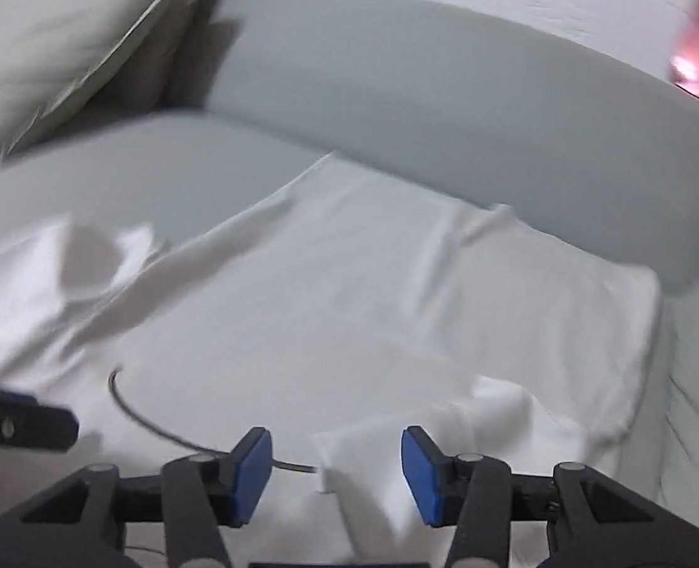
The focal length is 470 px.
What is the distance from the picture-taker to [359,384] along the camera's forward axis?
27.4 centimetres

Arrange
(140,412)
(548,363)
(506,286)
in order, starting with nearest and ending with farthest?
1. (140,412)
2. (548,363)
3. (506,286)

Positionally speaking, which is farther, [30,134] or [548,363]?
[30,134]

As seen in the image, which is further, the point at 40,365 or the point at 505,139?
the point at 505,139

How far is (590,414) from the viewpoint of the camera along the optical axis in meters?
0.283

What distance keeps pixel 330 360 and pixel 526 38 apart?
0.504 m

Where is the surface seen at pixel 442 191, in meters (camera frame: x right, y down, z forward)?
(0.121, -0.121, 0.592)

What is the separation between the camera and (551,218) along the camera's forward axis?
1.758ft

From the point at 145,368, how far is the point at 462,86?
0.513m

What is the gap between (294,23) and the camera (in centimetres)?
65.6

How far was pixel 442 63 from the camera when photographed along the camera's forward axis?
0.572 m

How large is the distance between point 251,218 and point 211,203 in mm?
54

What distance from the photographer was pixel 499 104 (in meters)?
0.547

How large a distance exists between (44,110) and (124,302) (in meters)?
0.477

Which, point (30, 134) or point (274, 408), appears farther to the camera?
point (30, 134)

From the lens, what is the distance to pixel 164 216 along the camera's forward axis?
1.371ft

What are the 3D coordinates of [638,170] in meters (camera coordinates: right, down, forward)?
(0.351, -0.148, 0.482)

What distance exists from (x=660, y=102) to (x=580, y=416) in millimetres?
436

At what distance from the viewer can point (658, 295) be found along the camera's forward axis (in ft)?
1.402

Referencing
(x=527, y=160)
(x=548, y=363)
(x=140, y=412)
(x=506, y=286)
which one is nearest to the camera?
(x=140, y=412)

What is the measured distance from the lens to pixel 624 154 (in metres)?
0.487

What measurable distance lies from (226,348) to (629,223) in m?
0.483

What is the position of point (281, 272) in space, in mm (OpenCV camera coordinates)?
(-53, -9, 362)
